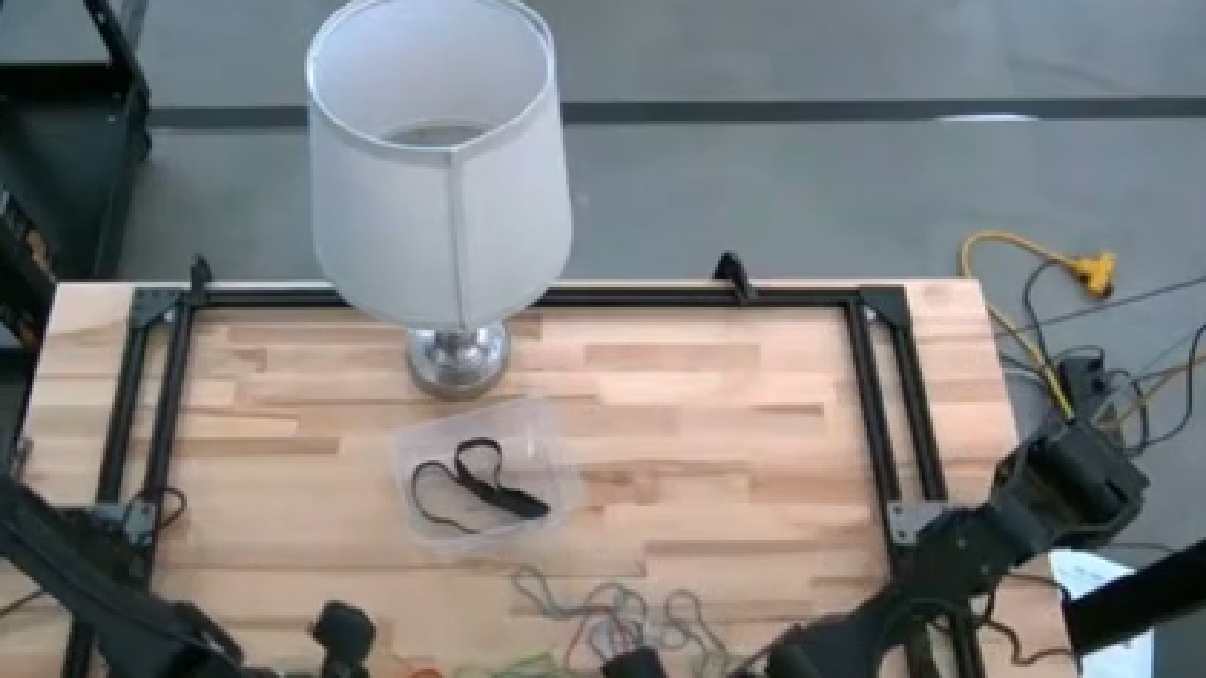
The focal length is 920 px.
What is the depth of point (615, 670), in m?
0.827
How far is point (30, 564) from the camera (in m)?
0.679
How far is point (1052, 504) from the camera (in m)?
0.697
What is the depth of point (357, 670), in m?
0.830
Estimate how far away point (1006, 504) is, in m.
0.643
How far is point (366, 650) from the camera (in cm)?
81.4
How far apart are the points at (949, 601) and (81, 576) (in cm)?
64.5
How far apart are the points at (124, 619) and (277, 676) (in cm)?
14.7
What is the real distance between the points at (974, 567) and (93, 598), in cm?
65.4
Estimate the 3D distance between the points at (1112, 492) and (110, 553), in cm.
87.1
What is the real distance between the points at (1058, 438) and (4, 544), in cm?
78.3
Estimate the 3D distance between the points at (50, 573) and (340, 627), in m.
0.247
